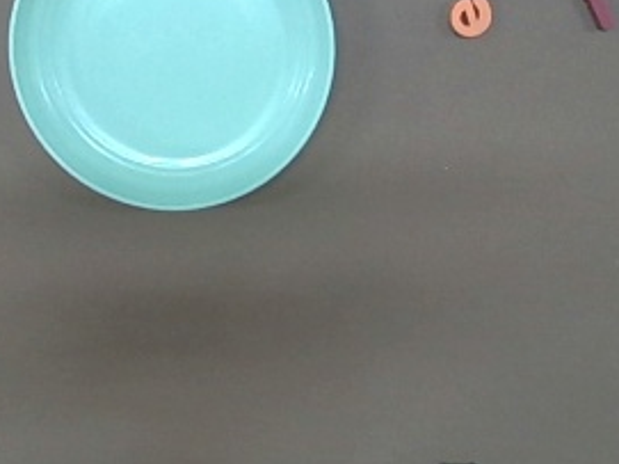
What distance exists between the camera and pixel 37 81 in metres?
0.527

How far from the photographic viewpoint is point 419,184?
1.931 ft

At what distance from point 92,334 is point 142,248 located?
0.071m

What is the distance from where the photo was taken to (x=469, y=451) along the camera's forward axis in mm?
648

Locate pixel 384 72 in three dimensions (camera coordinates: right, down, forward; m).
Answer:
(0.047, -0.103, 0.565)

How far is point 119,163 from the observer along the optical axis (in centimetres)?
55.3

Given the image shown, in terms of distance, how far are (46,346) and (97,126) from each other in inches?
6.22

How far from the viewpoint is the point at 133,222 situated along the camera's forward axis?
0.578m

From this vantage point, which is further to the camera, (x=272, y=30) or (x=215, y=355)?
(x=215, y=355)

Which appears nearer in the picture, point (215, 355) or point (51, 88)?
point (51, 88)

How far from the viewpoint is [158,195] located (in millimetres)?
554

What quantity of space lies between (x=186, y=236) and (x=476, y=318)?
0.671ft

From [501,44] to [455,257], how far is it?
143 mm

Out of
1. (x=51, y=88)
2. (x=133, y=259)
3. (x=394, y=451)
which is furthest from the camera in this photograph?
(x=394, y=451)

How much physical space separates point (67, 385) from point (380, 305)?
22.0 centimetres

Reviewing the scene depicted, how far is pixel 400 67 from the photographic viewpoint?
0.565 m

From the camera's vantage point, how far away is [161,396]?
0.615 m

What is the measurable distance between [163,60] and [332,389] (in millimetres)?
253

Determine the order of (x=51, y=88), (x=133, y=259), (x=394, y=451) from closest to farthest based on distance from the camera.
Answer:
(x=51, y=88) < (x=133, y=259) < (x=394, y=451)

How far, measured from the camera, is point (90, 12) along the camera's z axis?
0.529m

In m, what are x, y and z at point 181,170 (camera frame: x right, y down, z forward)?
(-0.082, -0.040, 0.559)

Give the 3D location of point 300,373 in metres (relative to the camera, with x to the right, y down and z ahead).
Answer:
(-0.007, 0.096, 0.620)

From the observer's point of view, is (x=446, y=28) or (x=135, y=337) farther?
(x=135, y=337)
